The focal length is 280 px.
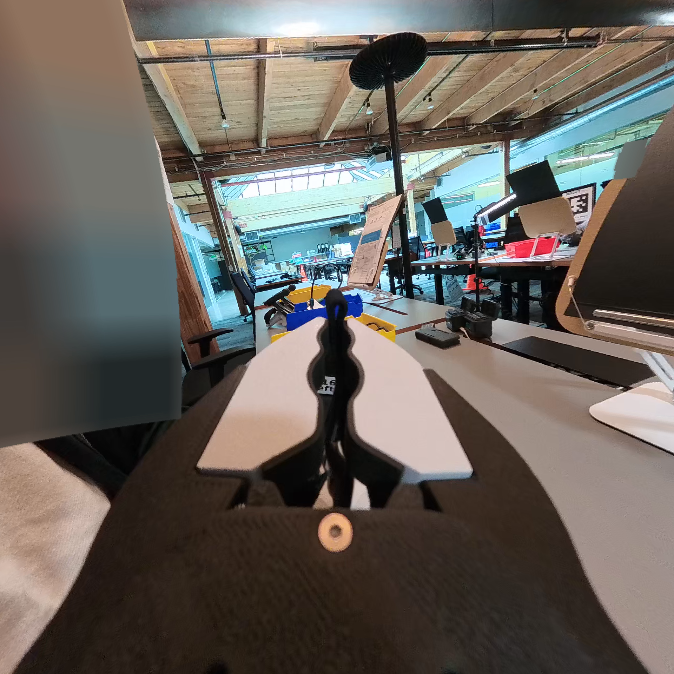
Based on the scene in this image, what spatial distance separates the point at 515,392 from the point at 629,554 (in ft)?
0.91

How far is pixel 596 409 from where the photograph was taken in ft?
1.36

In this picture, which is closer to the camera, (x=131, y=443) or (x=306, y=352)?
(x=306, y=352)

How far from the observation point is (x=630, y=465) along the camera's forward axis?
324mm

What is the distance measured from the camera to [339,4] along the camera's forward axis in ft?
6.03

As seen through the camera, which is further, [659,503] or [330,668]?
[659,503]

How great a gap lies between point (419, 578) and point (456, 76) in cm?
673.6

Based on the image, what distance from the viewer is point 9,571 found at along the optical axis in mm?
176

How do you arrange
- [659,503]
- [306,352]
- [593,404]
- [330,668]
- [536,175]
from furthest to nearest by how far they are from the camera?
1. [536,175]
2. [593,404]
3. [659,503]
4. [306,352]
5. [330,668]

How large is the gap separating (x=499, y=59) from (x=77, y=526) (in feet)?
21.92

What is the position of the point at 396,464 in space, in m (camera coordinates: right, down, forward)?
(0.014, 0.030, 0.066)

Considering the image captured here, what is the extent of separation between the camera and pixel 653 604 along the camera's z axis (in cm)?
21.2

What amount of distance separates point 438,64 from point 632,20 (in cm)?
213.1

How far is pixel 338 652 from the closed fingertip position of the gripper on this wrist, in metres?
0.12

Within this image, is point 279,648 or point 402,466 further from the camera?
point 402,466

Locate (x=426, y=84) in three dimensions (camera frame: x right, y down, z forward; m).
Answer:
(1.353, -3.819, 4.282)

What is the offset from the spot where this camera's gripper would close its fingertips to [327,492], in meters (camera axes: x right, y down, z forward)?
(-0.009, 0.161, 0.134)

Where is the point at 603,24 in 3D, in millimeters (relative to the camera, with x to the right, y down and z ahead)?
(2266, -2664, 2407)

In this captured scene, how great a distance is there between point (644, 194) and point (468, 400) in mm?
358

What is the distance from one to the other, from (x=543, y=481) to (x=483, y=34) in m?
5.56

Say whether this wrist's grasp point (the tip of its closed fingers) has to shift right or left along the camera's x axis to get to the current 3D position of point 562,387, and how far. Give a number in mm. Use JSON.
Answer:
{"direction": "right", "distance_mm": 391}

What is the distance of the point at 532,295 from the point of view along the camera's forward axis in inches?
124.17

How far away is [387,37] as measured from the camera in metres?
1.31

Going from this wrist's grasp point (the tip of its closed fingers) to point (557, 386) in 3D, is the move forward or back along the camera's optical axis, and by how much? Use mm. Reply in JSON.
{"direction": "forward", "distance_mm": 350}

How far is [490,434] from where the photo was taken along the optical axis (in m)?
0.07

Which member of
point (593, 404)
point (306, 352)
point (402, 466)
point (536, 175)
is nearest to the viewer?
point (402, 466)

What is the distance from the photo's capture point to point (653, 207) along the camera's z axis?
33.5 cm
